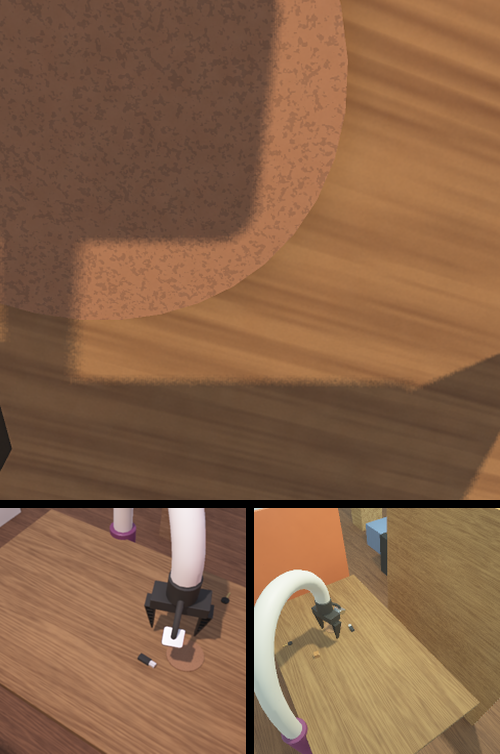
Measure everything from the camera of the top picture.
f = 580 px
<question>After a 4 centimetres push forward along its pointing axis, is the end effector still shy of the coaster?</question>
<answer>Nope</answer>
<question>sideways move needed to align with the coaster? Round it. Spell it out.</question>
<answer>Three centimetres left</answer>
<question>What's the tool-frame vertical offset between the gripper's line and the coaster? Round it. Spell it out.</question>
<answer>Five centimetres up</answer>
